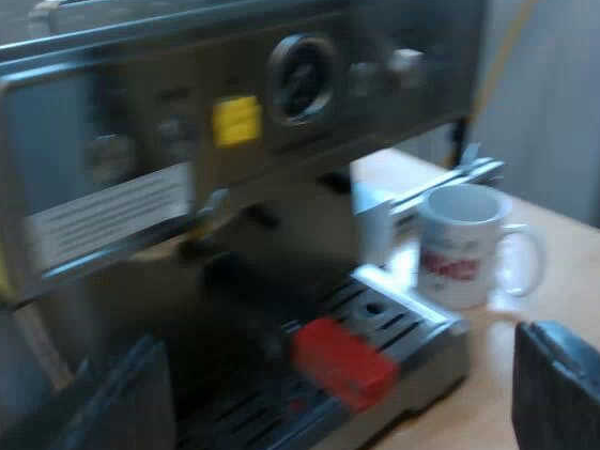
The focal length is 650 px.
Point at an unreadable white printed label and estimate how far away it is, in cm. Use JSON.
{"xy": [106, 217], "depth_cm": 27.6}
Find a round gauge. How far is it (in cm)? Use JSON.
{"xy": [302, 76], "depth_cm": 32.3}
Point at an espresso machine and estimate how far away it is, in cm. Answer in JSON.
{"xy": [187, 99], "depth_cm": 28.2}
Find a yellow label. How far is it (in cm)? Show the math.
Position in the image: (235, 122)
Edges: (235, 96), (238, 144)
Apparent size = sqrt((238 - 235)^2 + (144 - 96)^2) = 48 px
Actual size: about 2.3 cm
Depth = focal length * actual size / apparent size = 650 * 2.3 / 48 = 31.1 cm
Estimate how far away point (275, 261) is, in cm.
51.7
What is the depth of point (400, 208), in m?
0.748
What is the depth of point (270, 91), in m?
0.312
